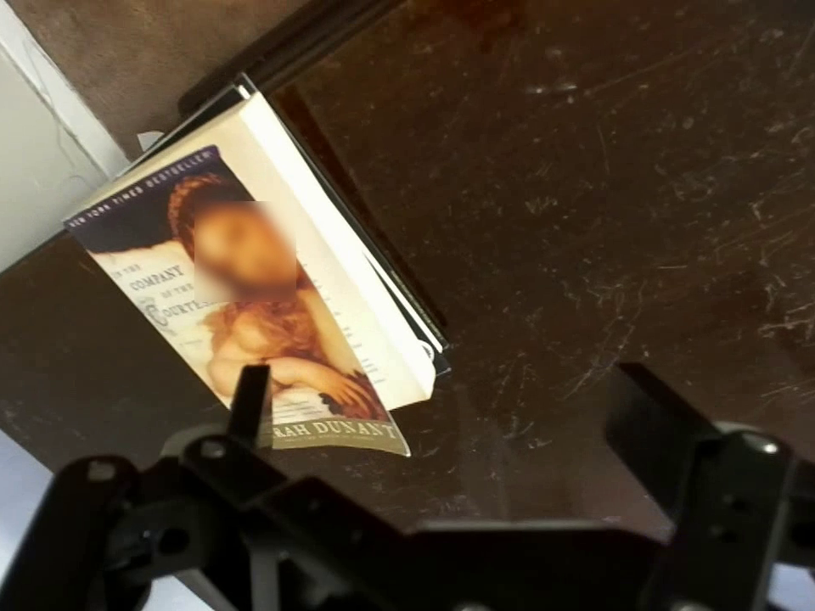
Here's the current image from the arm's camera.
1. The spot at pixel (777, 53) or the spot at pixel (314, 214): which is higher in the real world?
The spot at pixel (314, 214) is higher.
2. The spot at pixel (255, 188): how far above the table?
Its height is 29 millimeters.
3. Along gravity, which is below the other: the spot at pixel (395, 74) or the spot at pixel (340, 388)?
It's the spot at pixel (395, 74).
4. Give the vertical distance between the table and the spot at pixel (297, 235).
It's 29 millimeters up.
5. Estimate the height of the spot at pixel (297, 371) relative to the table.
It's 24 millimeters up.
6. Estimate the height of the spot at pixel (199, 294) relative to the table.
It's 20 millimeters up.
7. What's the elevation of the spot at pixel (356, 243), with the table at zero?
Its height is 17 millimeters.
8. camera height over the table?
It's 343 millimeters up.
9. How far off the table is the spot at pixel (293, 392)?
Its height is 22 millimeters.
